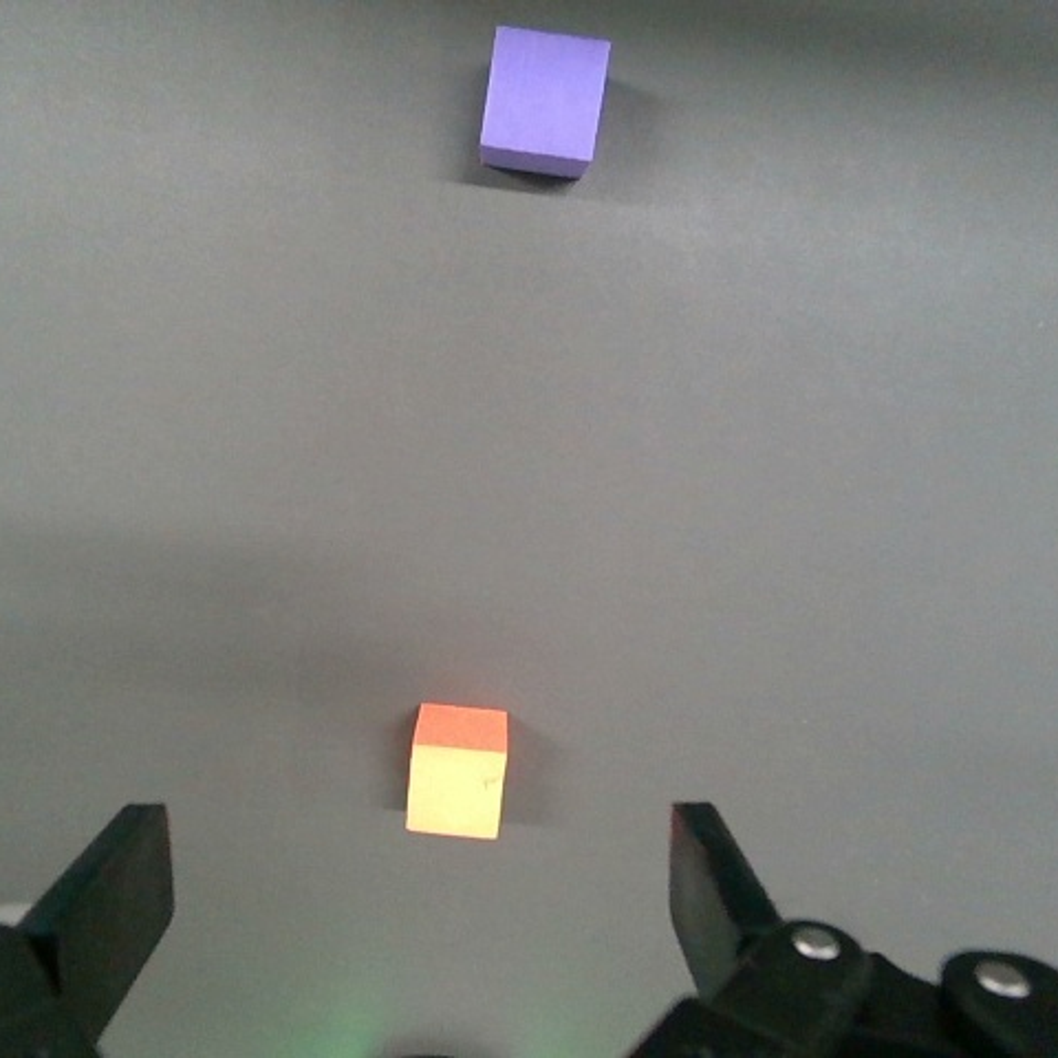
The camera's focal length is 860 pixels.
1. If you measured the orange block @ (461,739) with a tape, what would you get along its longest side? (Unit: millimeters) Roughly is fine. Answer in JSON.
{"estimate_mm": 82}
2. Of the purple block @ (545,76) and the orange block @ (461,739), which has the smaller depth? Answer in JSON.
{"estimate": "purple block"}
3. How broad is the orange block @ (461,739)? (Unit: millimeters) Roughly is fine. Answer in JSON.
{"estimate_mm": 59}
